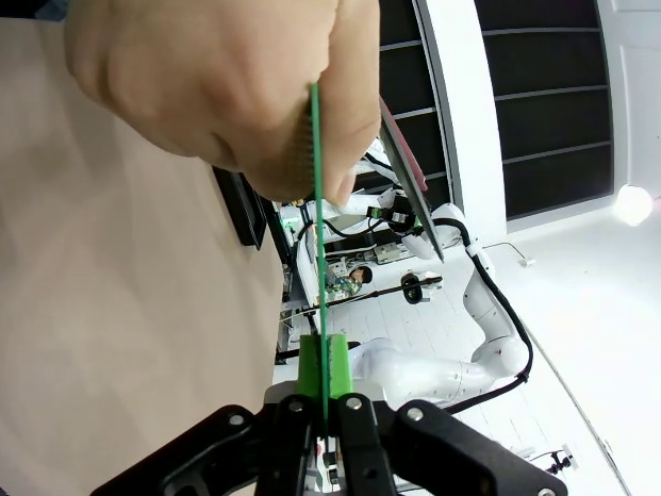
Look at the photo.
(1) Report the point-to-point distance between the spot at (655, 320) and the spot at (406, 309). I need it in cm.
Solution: 290
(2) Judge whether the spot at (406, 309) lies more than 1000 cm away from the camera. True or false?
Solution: false
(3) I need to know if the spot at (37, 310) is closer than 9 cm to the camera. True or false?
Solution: false
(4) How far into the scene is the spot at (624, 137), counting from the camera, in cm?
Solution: 442
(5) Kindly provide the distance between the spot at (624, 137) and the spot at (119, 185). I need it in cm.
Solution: 638
